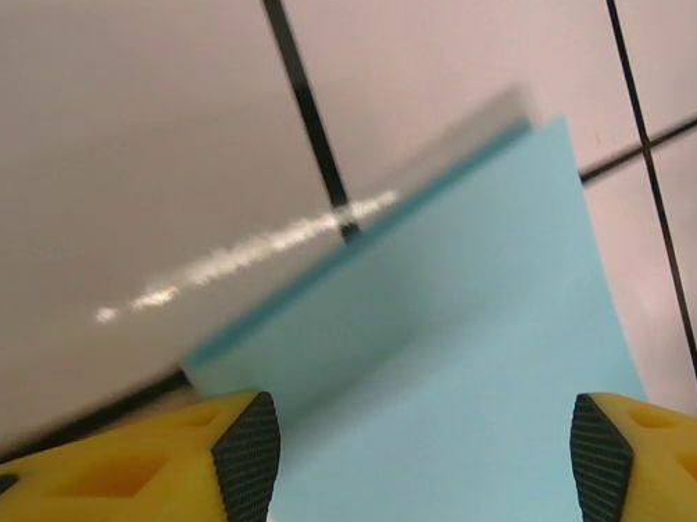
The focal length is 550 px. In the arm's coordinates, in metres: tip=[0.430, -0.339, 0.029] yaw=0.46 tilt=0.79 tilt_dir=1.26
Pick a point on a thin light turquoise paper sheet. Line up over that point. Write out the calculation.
Thin light turquoise paper sheet: at (425, 365)
Where the gripper would land: (371, 396)
Error right in the picture ≈ 0.013 m
Error up in the picture ≈ 0.005 m
Picture right, in the arm's axes = (cos(yaw), sin(yaw)) = (cos(0.46), sin(0.46)) = (0.896, 0.444)
Picture up, in the arm's axes = (-sin(yaw), cos(yaw)) = (-0.444, 0.896)
Move = error right · picture right + error up · picture up = 0.013 · (0.896, 0.444) + 0.005 · (-0.444, 0.896) = (0.009, 0.010) m
New position = tip + move = (0.430, -0.339) + (0.009, 0.010) = (0.439, -0.329) m
Length of the move = √(0.009² + 0.010²) = 0.013 m
Lined up to begin with (within 0.02 m)? 0.013 < 0.02, so yes
